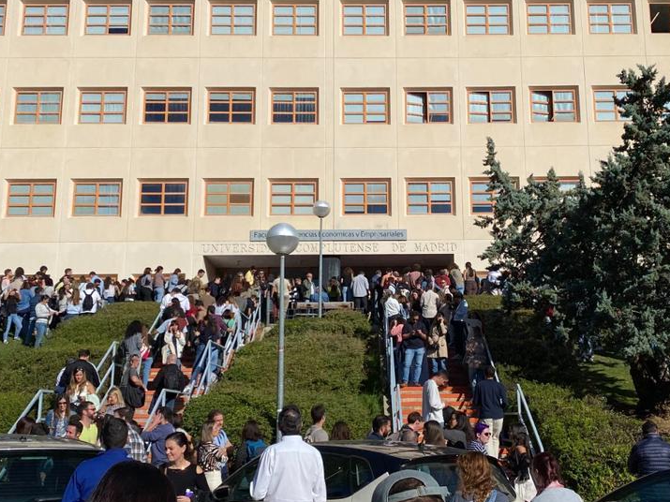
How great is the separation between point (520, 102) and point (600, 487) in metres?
23.6

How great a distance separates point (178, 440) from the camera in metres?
7.21

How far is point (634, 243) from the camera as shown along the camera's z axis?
51.5ft

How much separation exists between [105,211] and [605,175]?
22.0 metres

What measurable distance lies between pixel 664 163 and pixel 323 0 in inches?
842

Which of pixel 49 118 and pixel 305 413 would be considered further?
pixel 49 118

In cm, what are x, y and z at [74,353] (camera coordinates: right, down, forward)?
(-615, 243, 1937)

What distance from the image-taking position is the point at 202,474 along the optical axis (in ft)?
25.7

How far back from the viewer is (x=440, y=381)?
14.7 metres

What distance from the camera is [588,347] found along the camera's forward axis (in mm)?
16803

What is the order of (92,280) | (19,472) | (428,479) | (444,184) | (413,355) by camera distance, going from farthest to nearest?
(444,184), (92,280), (413,355), (19,472), (428,479)

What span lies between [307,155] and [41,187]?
10.9 metres

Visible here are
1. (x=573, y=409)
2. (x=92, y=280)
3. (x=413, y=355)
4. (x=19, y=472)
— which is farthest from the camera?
(x=92, y=280)

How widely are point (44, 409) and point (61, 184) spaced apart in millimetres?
18232

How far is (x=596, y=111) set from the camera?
3278cm

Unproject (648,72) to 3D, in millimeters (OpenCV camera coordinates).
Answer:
(6765, -3849, 16806)

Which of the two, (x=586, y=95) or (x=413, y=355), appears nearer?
(x=413, y=355)

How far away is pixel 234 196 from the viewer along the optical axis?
1295 inches

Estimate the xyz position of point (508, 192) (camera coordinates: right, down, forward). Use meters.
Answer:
(4.29, -1.45, 19.51)

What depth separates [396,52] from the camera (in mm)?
33567

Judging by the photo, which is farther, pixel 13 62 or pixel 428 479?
pixel 13 62

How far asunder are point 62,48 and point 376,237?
1541cm

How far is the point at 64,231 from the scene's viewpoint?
107ft
